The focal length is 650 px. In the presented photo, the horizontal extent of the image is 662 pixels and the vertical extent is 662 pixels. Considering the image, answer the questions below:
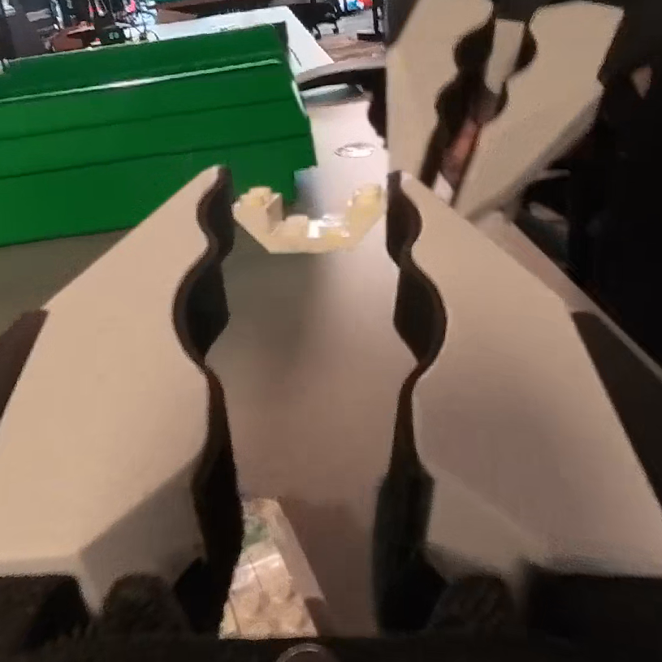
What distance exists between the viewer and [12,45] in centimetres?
172.3

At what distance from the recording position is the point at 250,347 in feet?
1.026

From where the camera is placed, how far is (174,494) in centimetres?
7.2

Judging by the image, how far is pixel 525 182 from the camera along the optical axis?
0.568 ft

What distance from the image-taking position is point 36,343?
0.088 metres

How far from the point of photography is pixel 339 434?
25.7cm

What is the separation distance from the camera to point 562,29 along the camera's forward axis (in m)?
0.191

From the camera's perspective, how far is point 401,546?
0.210 meters

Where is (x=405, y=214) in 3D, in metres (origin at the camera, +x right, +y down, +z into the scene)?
(0.014, -0.023, 0.122)

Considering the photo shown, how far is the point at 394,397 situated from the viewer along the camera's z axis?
27.1 cm
